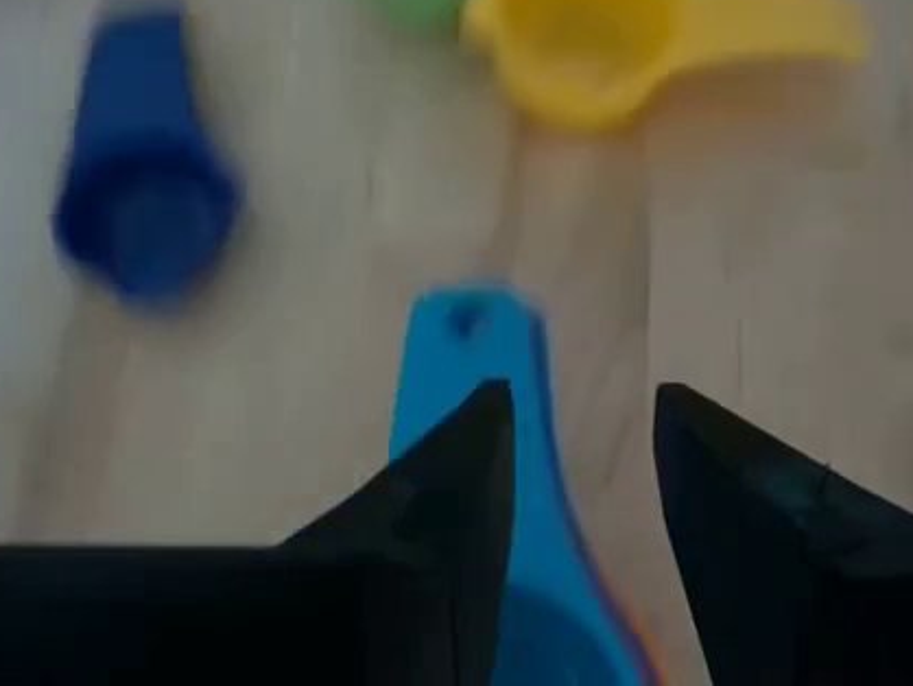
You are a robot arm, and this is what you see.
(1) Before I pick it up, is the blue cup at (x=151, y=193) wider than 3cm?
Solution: yep
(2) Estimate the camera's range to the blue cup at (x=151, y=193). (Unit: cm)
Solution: 22.4cm
